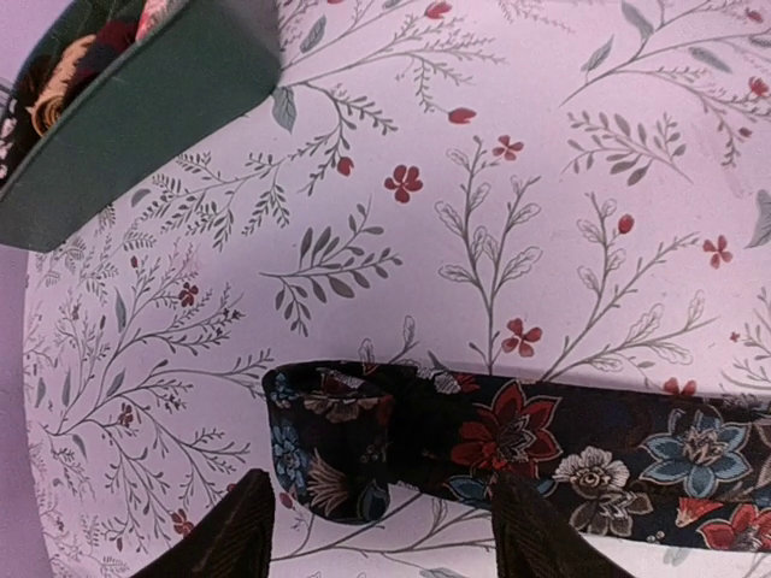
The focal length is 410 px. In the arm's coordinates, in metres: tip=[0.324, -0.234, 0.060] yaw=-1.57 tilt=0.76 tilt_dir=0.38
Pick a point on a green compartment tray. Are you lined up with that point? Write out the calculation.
Green compartment tray: at (207, 66)
Going straight down, the gripper lands at: (426, 461)
Offset right in the image ~ -0.092 m
Offset up in the image ~ 0.173 m
Image right, in the arm's axes = (cos(yaw), sin(yaw)) = (cos(-1.57), sin(-1.57)) = (0.001, -1.000)
Image up, in the arm's axes = (-sin(yaw), cos(yaw)) = (1.000, 0.001)
Move = offset right * image right + offset up * image up = -0.092 * (0.001, -1.000) + 0.173 * (1.000, 0.001) = (0.173, 0.092) m
New position = tip + move = (0.324, -0.234) + (0.173, 0.092) = (0.497, -0.142) m
Distance to move = sqrt(0.173**2 + 0.092**2) = 0.196 m
Lined up (within 0.02 m)? 0.196 >= 0.02, so no
